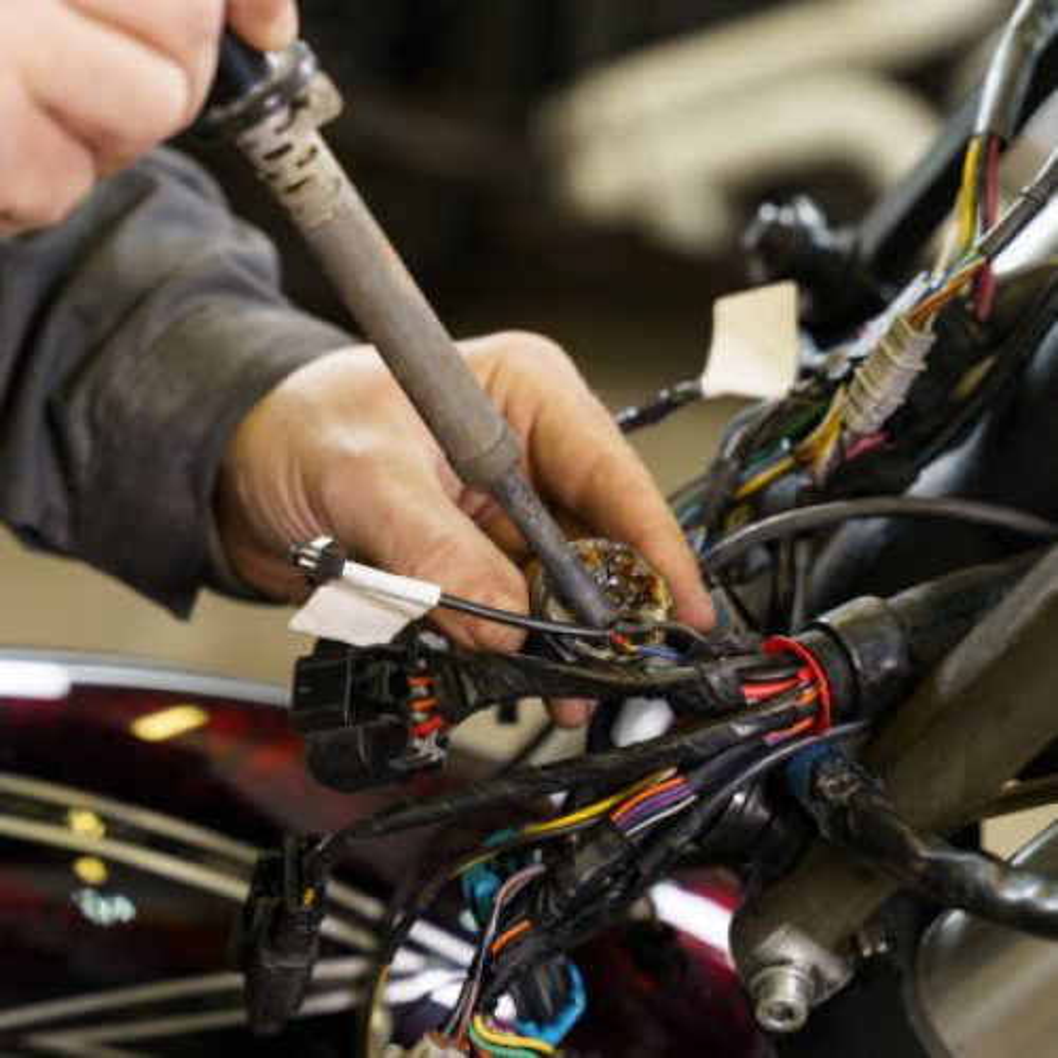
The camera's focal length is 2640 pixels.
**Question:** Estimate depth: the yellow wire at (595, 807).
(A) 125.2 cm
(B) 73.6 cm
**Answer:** B

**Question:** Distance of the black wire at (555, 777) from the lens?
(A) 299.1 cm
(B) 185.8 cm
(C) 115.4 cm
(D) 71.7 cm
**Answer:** D

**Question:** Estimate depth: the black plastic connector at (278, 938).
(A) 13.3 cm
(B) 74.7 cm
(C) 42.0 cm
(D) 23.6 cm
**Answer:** B

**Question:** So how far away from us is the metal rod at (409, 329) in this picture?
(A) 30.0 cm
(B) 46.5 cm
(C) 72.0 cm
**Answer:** C

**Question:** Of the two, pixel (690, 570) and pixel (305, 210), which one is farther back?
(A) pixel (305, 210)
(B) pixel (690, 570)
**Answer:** B

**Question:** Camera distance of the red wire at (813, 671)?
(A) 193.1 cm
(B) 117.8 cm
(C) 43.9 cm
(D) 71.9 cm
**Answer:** D

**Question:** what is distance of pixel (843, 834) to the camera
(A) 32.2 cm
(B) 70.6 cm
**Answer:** B

